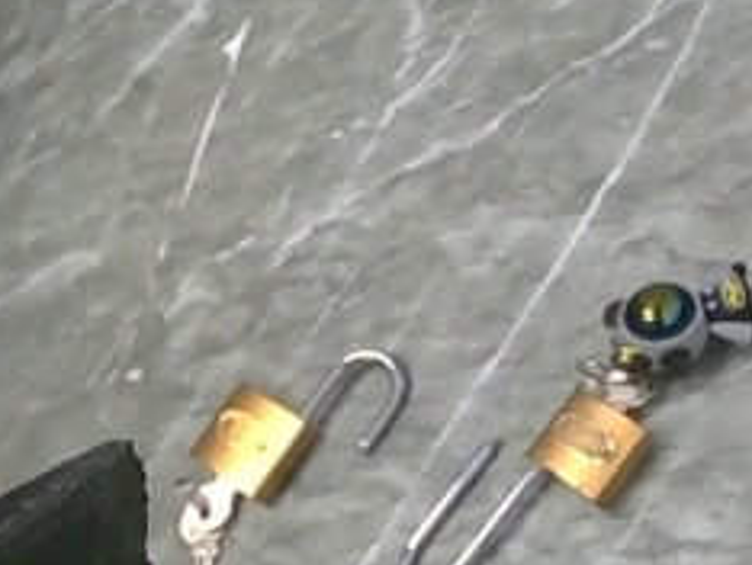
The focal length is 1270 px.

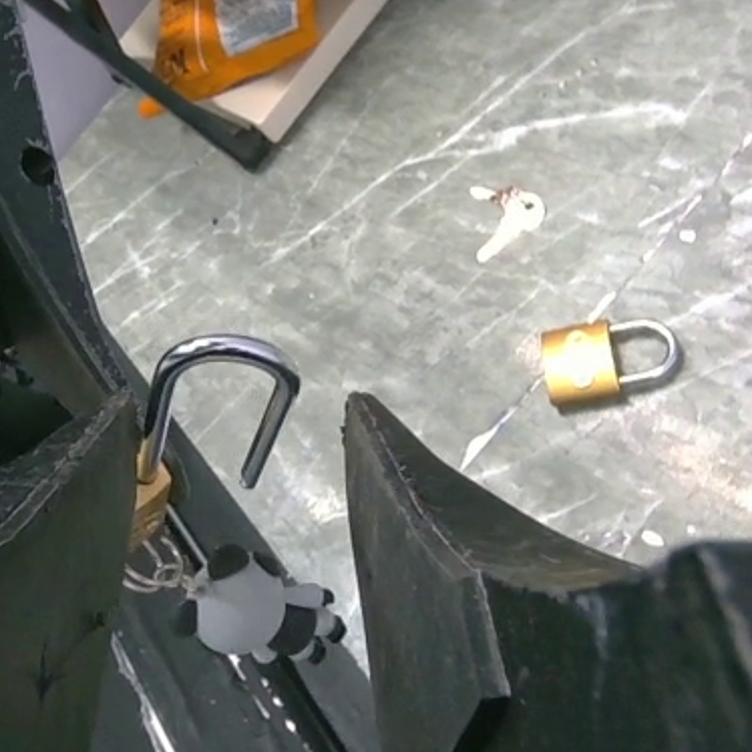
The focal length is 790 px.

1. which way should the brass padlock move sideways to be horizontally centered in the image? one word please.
Left
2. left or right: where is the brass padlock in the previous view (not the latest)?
Right
